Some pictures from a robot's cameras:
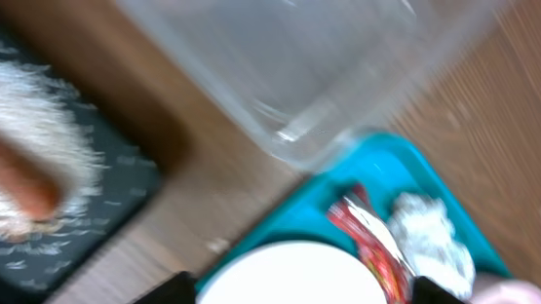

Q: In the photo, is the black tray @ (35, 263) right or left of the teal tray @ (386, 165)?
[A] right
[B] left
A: B
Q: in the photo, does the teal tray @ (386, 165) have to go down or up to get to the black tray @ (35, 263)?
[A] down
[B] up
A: A
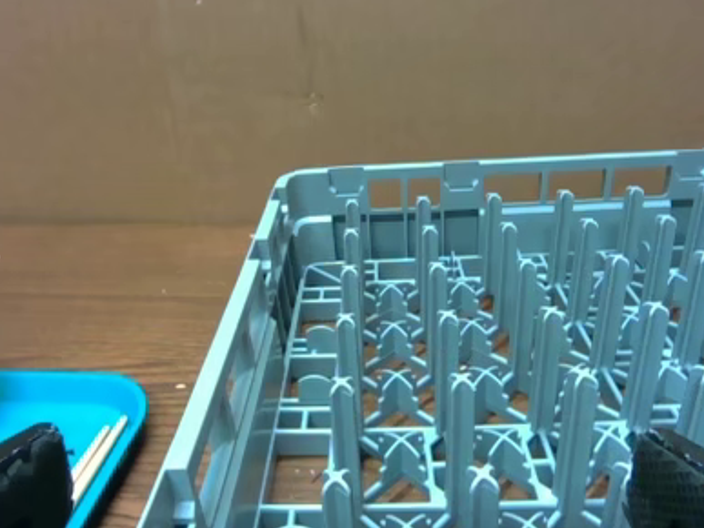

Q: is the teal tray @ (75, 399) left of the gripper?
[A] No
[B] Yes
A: B
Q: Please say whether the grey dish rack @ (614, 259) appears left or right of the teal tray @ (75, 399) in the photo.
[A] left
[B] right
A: B
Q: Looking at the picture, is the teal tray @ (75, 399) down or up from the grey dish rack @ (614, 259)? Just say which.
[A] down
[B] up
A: A
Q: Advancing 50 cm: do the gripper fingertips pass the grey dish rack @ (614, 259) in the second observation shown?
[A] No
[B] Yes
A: B
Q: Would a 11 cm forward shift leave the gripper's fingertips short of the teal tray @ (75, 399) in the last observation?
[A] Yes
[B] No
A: A
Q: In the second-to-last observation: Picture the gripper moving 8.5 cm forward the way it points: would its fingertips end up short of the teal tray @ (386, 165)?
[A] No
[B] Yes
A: B
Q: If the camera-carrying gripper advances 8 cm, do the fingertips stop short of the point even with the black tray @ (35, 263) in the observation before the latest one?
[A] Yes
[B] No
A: A
